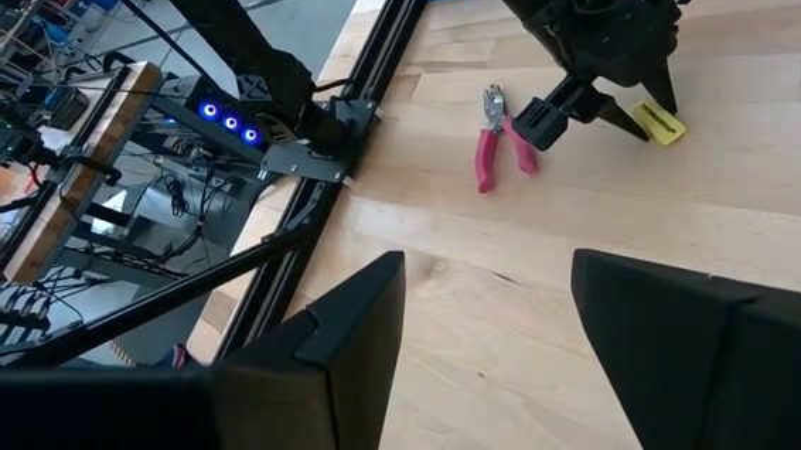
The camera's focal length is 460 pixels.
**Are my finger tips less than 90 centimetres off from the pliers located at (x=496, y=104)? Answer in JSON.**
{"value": true}

